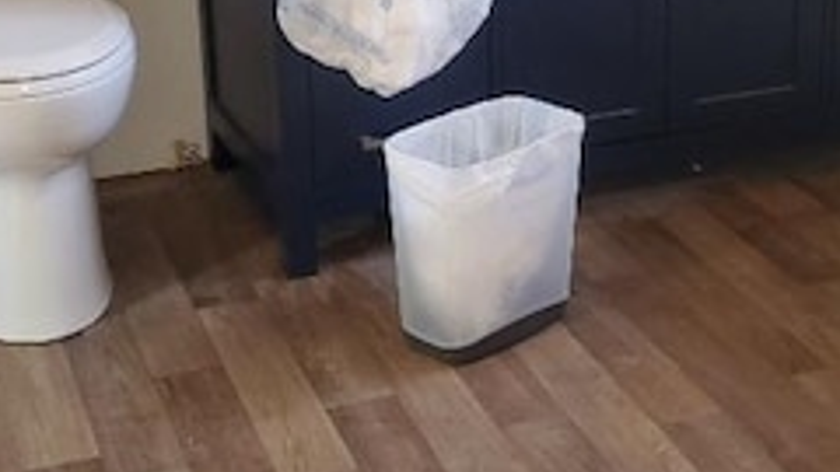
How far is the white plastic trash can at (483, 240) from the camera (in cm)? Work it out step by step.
Endpoints: (483, 100), (483, 349)
Physical size ≈ 36.2 cm
Size in the image = 349 - 100 = 249 px
Focal length ≈ 1710 px
Distance = focal length * physical size / size in the image = 1710 * 36.2 / 249 = 248.6 cm
